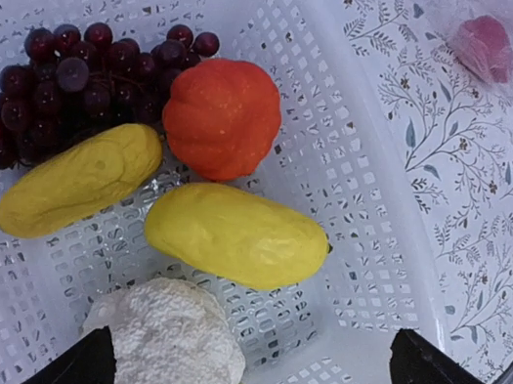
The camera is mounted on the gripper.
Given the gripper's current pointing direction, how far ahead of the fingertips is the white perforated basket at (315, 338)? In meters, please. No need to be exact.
Around 0.11 meters forward.
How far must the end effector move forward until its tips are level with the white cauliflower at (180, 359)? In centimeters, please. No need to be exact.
About 4 centimeters.
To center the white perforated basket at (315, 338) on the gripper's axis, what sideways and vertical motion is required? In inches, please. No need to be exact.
Shift 2 inches to the right and 5 inches down.
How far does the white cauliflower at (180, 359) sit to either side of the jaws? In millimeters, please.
It comes to 38 millimeters to the left.
